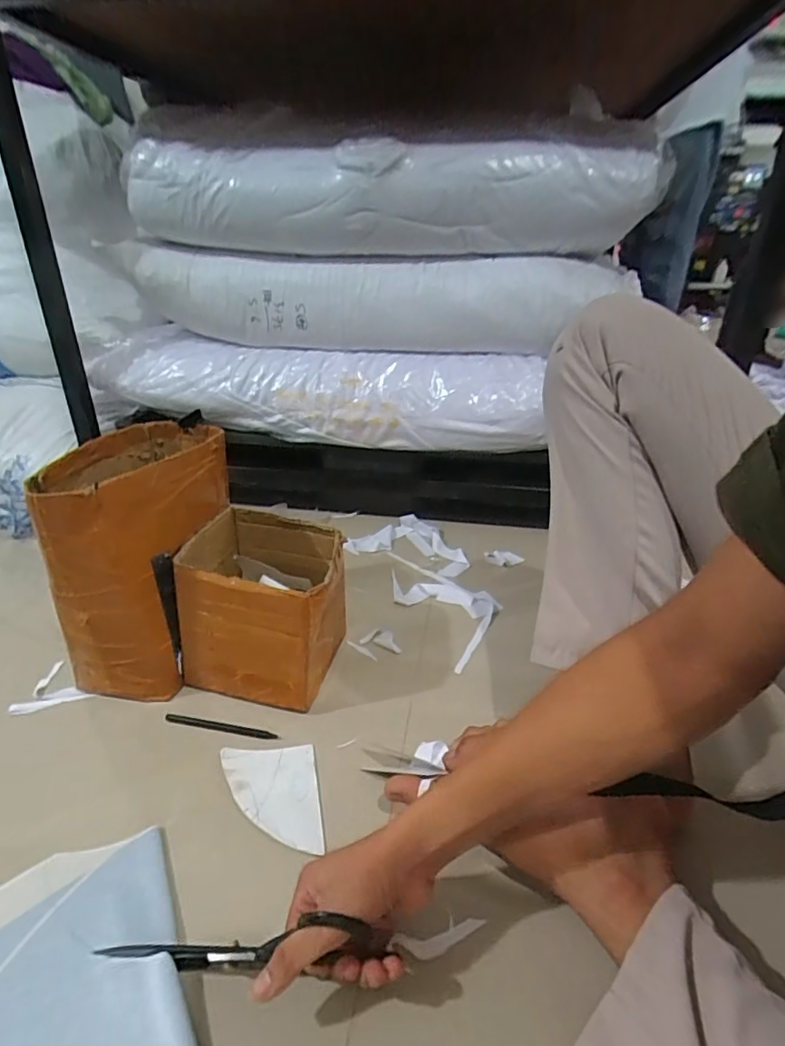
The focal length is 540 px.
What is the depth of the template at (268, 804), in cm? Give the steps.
Endpoints: (307, 744), (307, 854)
True size ≈ 10.9 cm
Size in pixels = 854 - 744 = 110 px
Depth = focal length * true size / size in pixels = 540 * 10.9 / 110 = 53.5 cm
